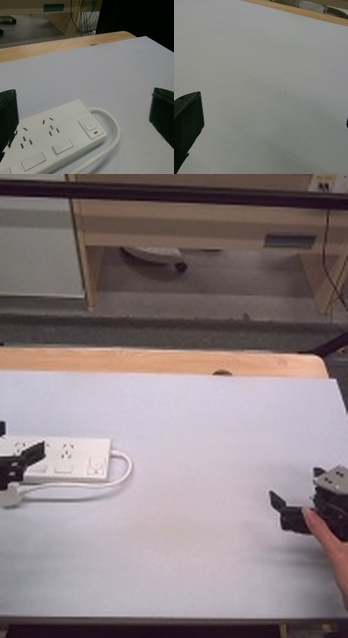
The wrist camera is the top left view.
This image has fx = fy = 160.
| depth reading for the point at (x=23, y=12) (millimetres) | 1327 |
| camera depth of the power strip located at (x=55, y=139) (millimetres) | 230 |
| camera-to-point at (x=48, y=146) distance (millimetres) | 219 |
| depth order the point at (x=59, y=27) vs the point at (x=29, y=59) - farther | point at (x=59, y=27) |
